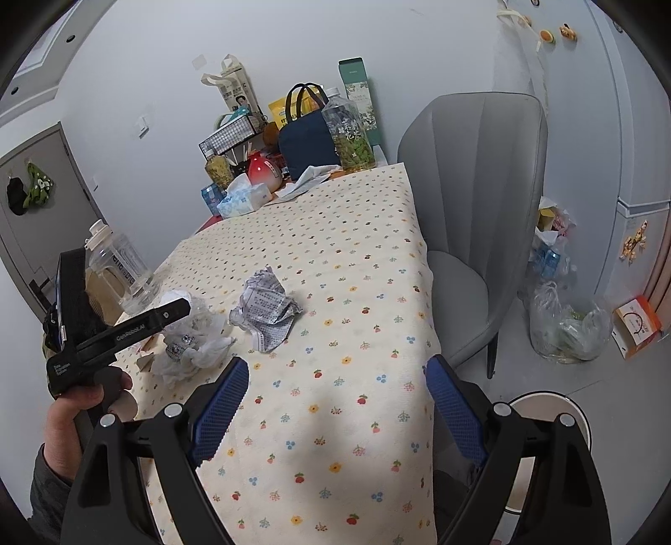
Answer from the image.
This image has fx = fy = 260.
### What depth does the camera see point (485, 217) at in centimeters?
51.8

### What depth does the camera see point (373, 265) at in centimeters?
28.8

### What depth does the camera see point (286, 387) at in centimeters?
20.1

